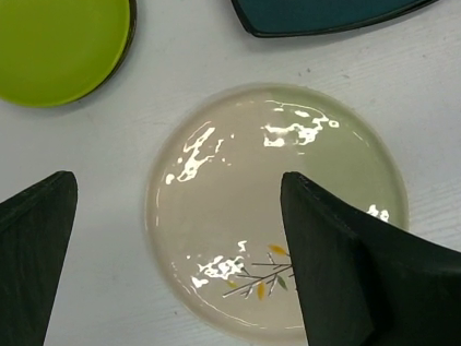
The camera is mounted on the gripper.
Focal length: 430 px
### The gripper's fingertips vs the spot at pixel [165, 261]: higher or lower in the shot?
higher

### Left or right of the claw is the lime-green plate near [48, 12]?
left

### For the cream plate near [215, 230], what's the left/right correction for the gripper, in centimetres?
right: 2.5

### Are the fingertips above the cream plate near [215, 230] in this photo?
yes

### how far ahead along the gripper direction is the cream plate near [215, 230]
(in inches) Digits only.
3.3

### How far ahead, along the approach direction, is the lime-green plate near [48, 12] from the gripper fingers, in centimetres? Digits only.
23.8

